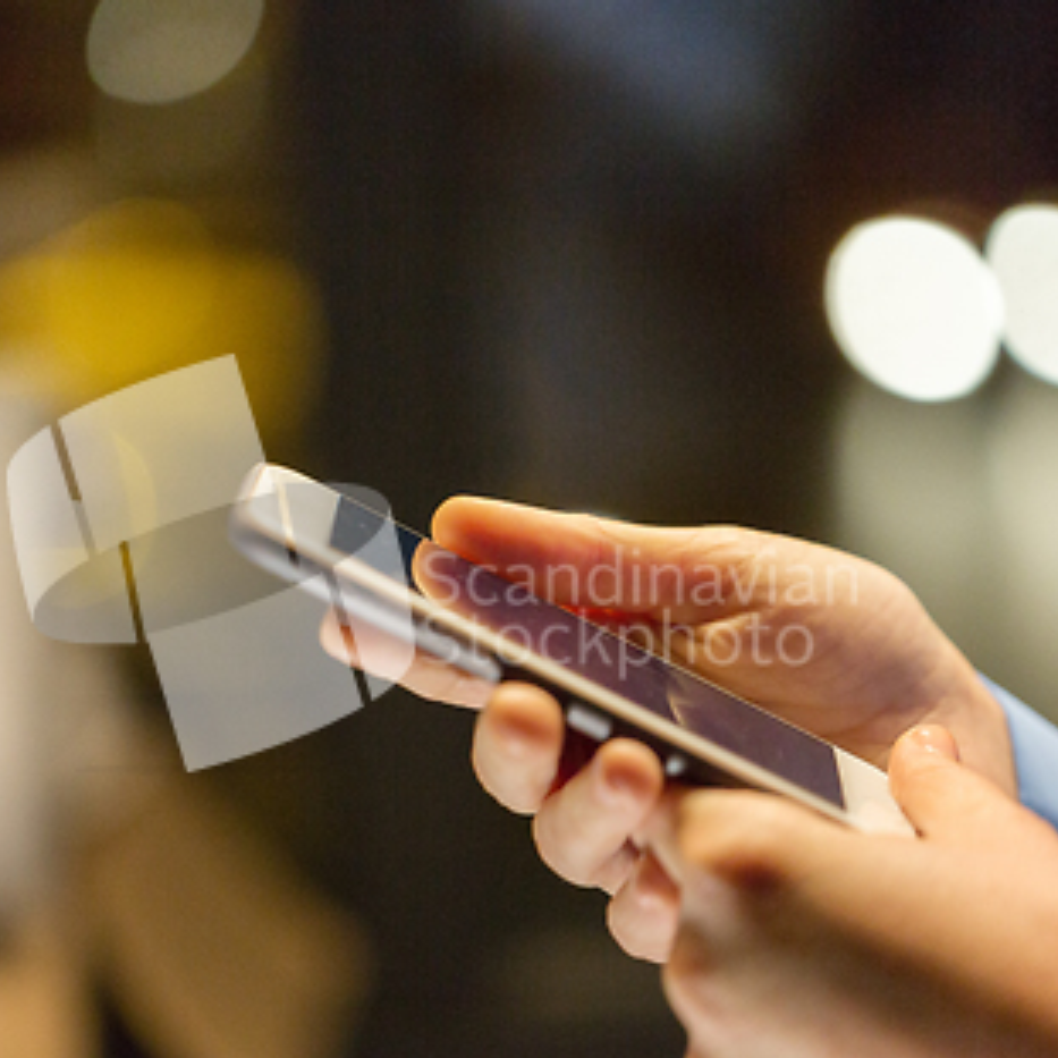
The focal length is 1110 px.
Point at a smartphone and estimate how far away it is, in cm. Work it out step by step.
Position in the image: (542, 648)
Opposite edges: (236, 505), (910, 824)
Size in pixels = √((910 − 236)² + (824 − 505)²) = 746 px
Physical size ≈ 11.9 cm
Depth = focal length × physical size / size in pixels = 1110 × 11.9 / 746 = 17.7 cm
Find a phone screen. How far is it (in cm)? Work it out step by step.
Position in the image: (597, 654)
Opposite edges: (338, 518), (841, 797)
Size in pixels = √((841 − 338)² + (797 − 518)²) = 575 px
Physical size ≈ 9.9 cm
Depth = focal length × physical size / size in pixels = 1110 × 9.9 / 575 = 19.1 cm
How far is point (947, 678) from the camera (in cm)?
25.0
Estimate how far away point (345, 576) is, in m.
0.17
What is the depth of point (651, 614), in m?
0.25
